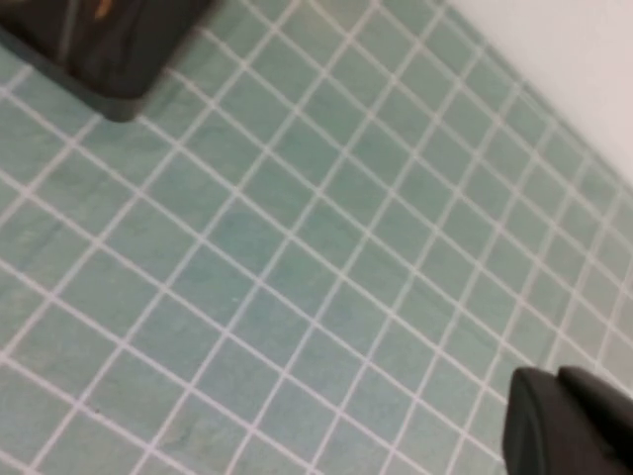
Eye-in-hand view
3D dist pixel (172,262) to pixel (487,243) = 0.26 meters
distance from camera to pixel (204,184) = 0.40 meters
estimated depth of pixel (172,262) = 0.38 meters
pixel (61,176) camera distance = 0.36 meters
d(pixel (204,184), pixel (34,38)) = 0.13 meters
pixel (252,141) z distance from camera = 0.42 meters
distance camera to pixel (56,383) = 0.34 meters
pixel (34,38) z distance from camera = 0.37 meters
